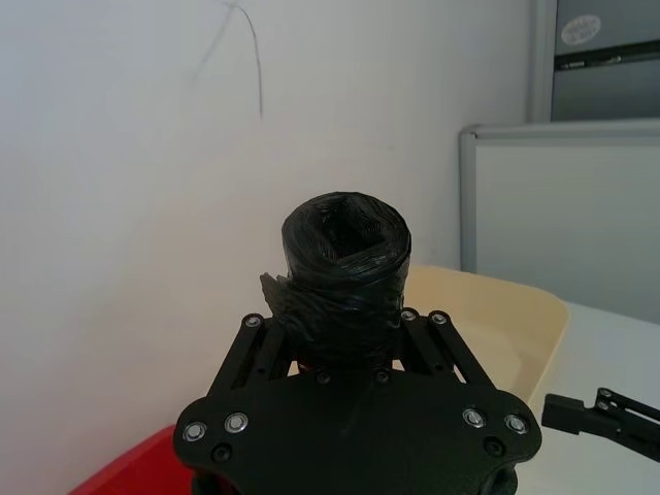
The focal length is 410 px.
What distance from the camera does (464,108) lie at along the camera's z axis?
85.4cm

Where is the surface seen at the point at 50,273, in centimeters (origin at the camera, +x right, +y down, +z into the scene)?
(-23.9, 2.2, 34.5)

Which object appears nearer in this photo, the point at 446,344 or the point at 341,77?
the point at 446,344

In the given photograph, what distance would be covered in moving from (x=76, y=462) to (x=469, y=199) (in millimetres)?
800

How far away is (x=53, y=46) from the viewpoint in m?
0.300

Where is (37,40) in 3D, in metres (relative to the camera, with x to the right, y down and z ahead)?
(-0.211, -0.150, 0.291)

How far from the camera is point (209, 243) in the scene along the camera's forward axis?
0.463 m

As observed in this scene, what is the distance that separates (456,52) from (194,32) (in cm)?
58.1

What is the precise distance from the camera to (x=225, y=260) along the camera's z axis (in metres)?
0.484

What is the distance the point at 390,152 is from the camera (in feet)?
2.246

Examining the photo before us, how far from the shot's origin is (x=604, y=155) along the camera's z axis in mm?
672

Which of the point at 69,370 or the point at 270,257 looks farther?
the point at 270,257

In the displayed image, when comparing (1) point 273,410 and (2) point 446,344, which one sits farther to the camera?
(2) point 446,344

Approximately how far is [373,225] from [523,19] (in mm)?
1158

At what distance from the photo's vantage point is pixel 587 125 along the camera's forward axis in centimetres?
66.7

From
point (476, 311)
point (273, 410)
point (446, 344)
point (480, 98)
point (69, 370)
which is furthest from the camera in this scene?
point (480, 98)

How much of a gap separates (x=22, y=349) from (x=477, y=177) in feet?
2.612

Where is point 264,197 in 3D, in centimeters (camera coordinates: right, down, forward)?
(-8.0, -6.3, 50.9)

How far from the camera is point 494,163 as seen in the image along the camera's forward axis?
2.650 ft

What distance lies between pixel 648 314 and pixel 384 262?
0.830m

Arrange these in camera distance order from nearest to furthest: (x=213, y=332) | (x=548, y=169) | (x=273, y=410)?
(x=273, y=410)
(x=213, y=332)
(x=548, y=169)

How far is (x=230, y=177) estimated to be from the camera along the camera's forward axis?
464 mm

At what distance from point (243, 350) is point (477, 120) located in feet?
3.018
